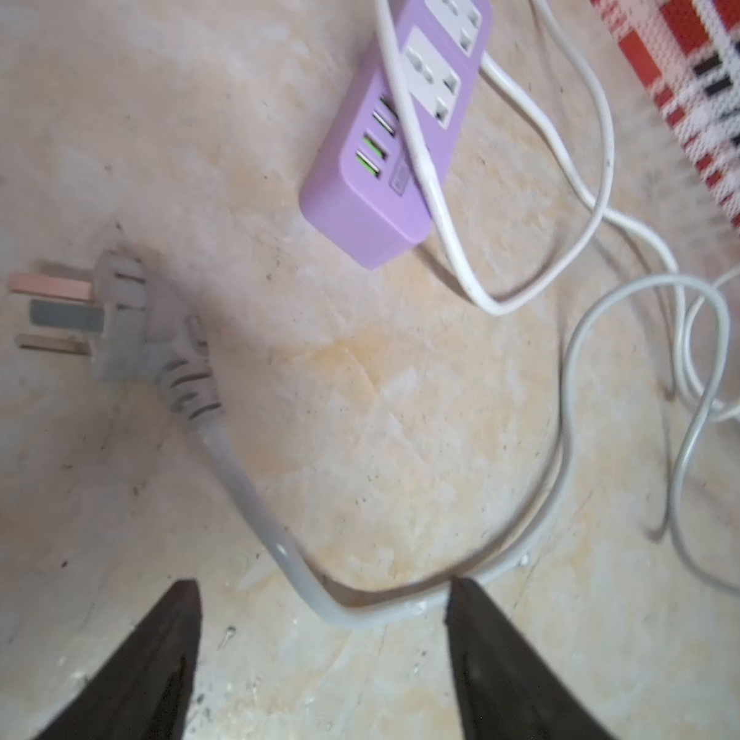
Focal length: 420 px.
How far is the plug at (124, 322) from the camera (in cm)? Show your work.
Physical span: about 3.7 cm
Edge pixels: (98, 380), (149, 270)
Span in the image = sqrt((149 - 98)^2 + (380 - 270)^2) = 121 px
Distance from the camera = focal length * physical span / span in the image = 420 * 3.7 / 121 = 12.8 cm
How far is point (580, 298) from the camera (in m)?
0.299
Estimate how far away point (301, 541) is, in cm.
16.1
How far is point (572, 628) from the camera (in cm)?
24.5
